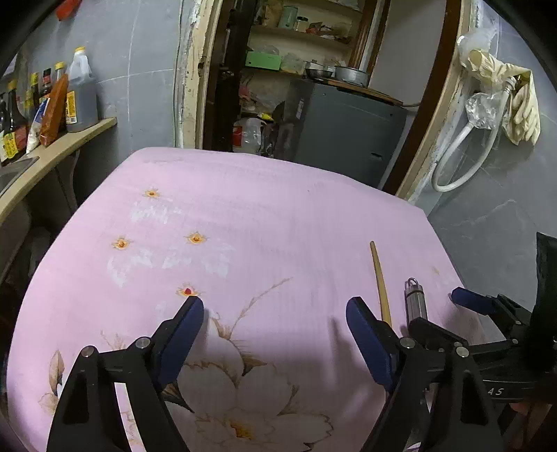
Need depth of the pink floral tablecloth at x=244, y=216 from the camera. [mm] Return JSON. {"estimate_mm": 194}
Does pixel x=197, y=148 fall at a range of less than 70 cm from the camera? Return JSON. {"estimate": true}
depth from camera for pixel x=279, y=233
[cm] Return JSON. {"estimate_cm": 19.0}
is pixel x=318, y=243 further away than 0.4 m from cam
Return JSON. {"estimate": false}
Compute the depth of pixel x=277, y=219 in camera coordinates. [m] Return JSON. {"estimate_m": 0.200}
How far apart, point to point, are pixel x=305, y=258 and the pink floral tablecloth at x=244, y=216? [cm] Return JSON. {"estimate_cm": 6.7}
